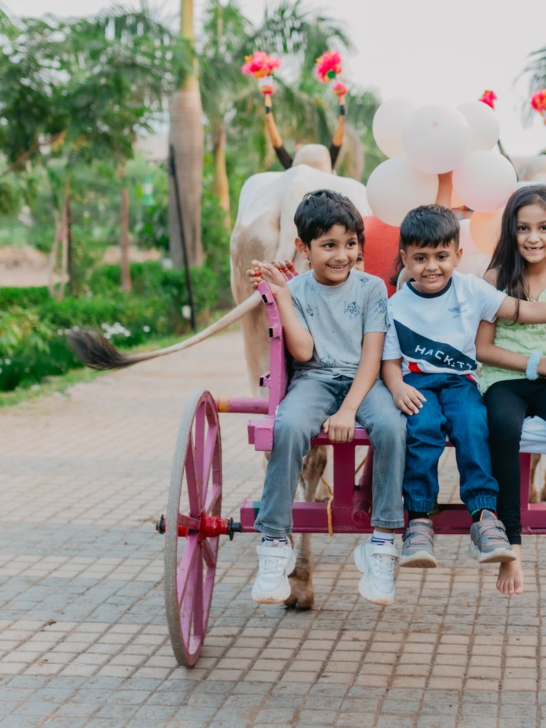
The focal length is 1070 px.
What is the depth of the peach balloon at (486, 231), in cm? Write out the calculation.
Opposite edges: (498, 209), (490, 255)
Real size: about 21.8 cm
Size in pixels = sqrt((498 - 490)^2 + (255 - 209)^2) = 47 px
Distance from the camera = focal length * real size / size in pixels = 1070 * 21.8 / 47 = 496.3 cm
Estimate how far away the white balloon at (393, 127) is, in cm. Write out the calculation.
Opposite edges: (407, 97), (388, 157)
Real size: about 30.3 cm
Size in pixels = sqrt((407 - 388)^2 + (157 - 97)^2) = 63 px
Distance from the camera = focal length * real size / size in pixels = 1070 * 30.3 / 63 = 514.6 cm
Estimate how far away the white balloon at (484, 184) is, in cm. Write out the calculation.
Opposite edges: (452, 180), (516, 180)
Real size: about 29.4 cm
Size in pixels = 516 - 452 = 64 px
Distance from the camera = focal length * real size / size in pixels = 1070 * 29.4 / 64 = 491.5 cm
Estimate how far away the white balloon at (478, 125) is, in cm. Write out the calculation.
Opposite edges: (474, 101), (490, 149)
Real size: about 24.8 cm
Size in pixels = sqrt((490 - 474)^2 + (149 - 101)^2) = 51 px
Distance from the camera = focal length * real size / size in pixels = 1070 * 24.8 / 51 = 520.3 cm
